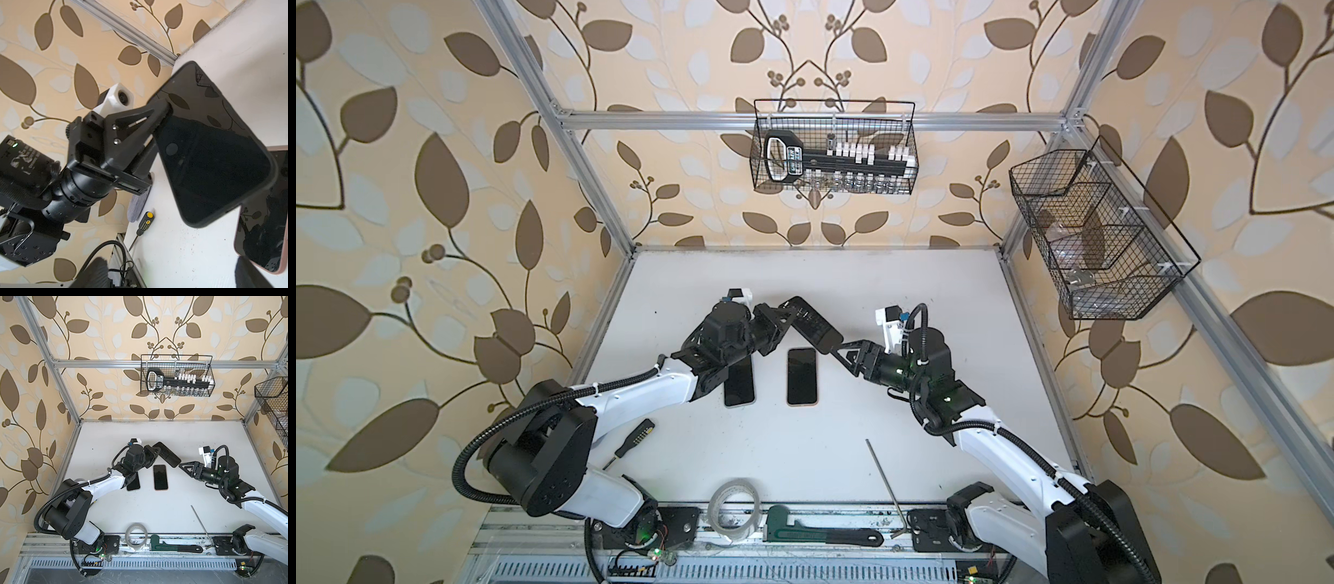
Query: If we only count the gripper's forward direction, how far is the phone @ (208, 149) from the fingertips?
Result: 7.1 centimetres
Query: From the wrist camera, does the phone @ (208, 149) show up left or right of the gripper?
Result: right
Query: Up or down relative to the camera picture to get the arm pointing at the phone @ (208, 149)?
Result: up
